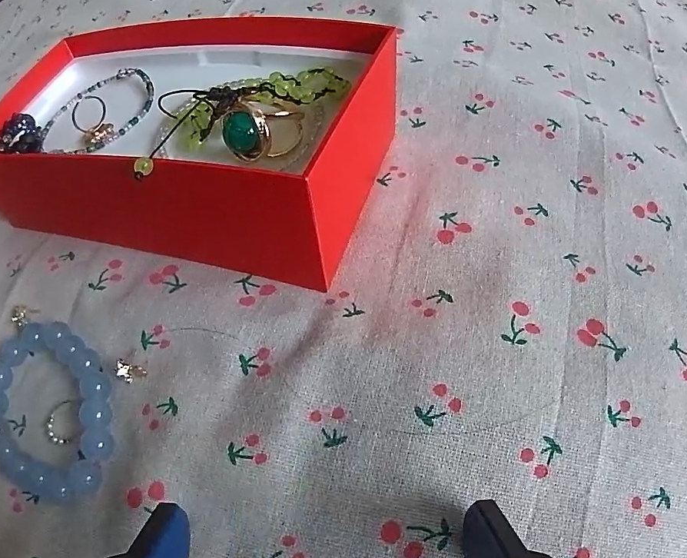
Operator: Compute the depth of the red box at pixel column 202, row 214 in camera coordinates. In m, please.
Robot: 0.146 m
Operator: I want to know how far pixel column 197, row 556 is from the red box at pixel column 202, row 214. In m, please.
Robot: 0.104 m
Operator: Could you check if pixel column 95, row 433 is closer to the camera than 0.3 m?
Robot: yes
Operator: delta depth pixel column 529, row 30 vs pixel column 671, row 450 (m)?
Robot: 0.148 m
